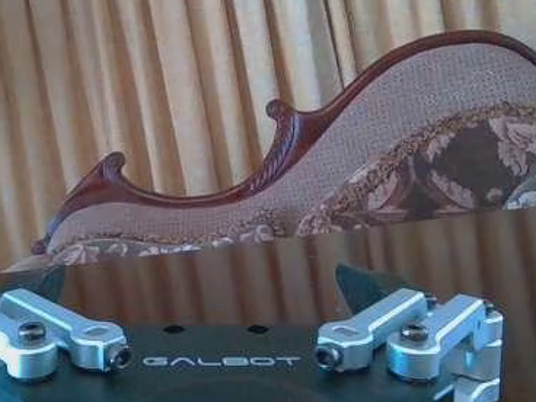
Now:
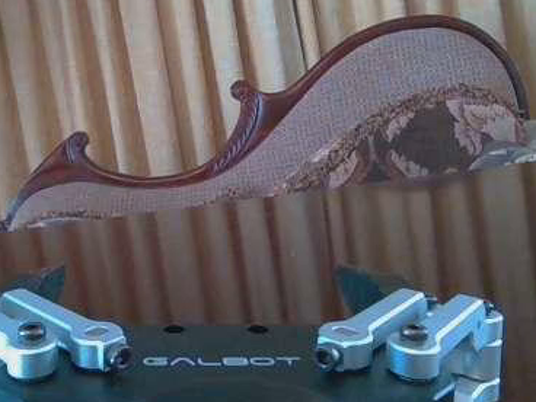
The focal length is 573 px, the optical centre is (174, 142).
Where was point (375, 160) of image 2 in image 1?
[415, 181]
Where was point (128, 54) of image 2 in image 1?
[163, 73]
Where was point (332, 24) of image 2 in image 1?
[369, 40]
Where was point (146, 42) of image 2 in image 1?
[180, 61]
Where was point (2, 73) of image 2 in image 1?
[39, 93]
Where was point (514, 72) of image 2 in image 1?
out of view
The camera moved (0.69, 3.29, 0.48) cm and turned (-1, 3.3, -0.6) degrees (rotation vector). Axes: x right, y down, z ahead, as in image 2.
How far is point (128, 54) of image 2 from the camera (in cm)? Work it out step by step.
In image 1: (163, 73)
Lens distortion: small
With the camera's turn undone = (163, 73) rotated by (1, -3.3, 0.6) degrees = (131, 62)
Disparity in y = 62 - 54 = 8 px, too small to triangulate
Depth by eye: about 241.6 cm
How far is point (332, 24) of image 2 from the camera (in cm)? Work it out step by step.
In image 1: (369, 40)
Lens distortion: small
With the camera's turn undone = (369, 40) rotated by (1, -3.3, 0.6) degrees = (334, 33)
Disparity in y = 33 - 24 = 9 px, too small to triangulate
Depth by eye: about 230.6 cm
